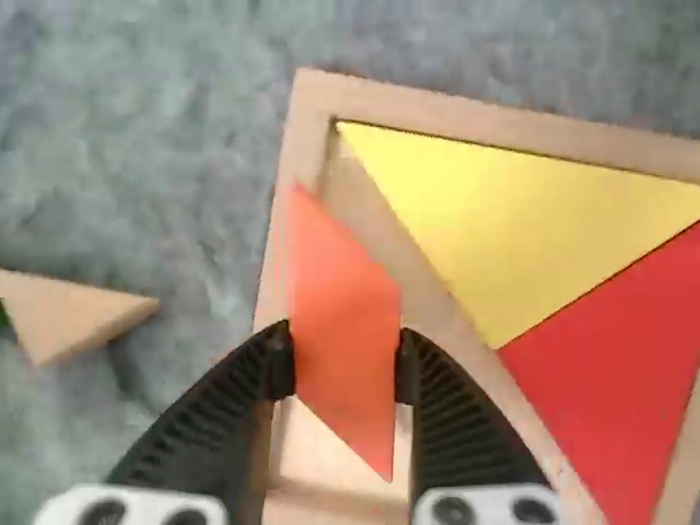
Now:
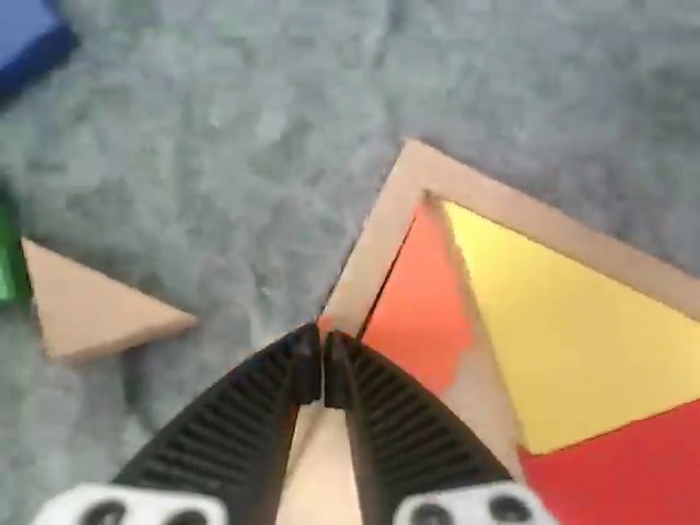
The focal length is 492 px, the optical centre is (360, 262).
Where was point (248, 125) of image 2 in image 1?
[153, 104]
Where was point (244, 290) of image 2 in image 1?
[194, 262]
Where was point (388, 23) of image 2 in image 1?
out of view
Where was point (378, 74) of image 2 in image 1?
[260, 17]
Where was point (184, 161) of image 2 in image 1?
[105, 156]
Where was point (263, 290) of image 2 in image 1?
[212, 258]
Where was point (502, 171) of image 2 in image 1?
[408, 77]
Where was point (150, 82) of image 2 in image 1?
[55, 92]
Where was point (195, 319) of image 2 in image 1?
[156, 302]
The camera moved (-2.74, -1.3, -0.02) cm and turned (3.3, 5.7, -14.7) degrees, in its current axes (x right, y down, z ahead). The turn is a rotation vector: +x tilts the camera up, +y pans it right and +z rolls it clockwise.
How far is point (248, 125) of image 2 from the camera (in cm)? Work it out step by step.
In image 1: (153, 104)
Lens distortion: small
With the camera's turn undone = (153, 104) rotated by (-3.3, -5.7, 14.7) degrees = (144, 74)
Shift in x = 144 − 248 = -104 px
Pixels from centre = 144 − 360 = -216 px
Depth = (focal length × move right − pixels from centre × move ahead) / shift = (492 × (-2.74) − (-216) × (-0.02)) / (-104) = (-1348.08 − 4.32) / (-104) = -1352.4 / (-104) = 13.0 cm
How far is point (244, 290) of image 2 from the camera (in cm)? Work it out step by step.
In image 1: (194, 262)
Lens distortion: small
With the camera's turn undone = (194, 262) rotated by (-3.3, -5.7, 14.7) degrees = (140, 240)
Shift in x = 140 − 244 = -104 px
Pixels from centre = 140 − 360 = -220 px
Depth = (focal length × move right − pixels from centre × move ahead) / shift = (492 × (-2.74) − (-220) × (-0.02)) / (-104) = (-1348.08 − 4.4) / (-104) = -1352.48 / (-104) = 13.0 cm
